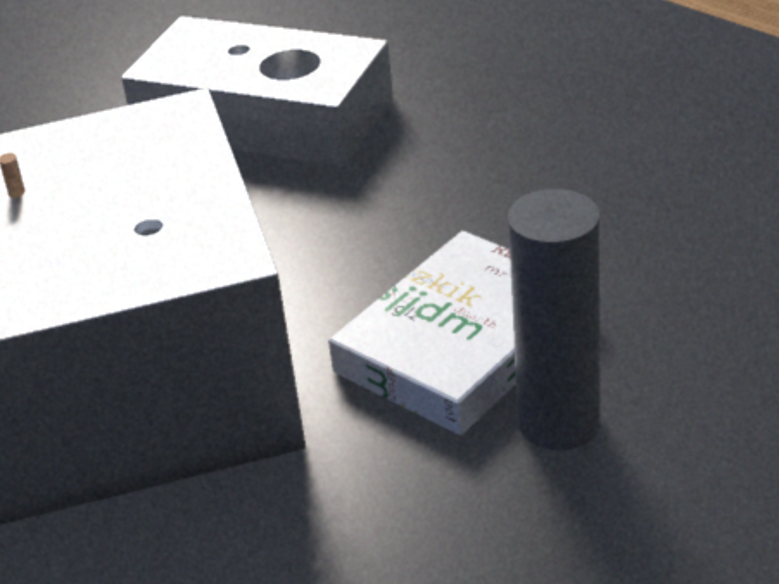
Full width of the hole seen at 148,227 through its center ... 0.009 m
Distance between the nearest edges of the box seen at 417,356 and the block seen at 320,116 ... 0.079 m
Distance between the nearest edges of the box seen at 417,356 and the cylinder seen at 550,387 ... 0.008 m
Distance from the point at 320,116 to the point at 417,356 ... 0.138 m
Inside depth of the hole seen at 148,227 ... 0.004 m
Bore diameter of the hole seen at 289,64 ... 0.025 m
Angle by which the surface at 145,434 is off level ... 90°
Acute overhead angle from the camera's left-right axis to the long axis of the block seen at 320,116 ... 22°
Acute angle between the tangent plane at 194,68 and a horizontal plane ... 0°
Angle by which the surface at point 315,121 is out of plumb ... 0°
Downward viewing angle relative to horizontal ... 38°
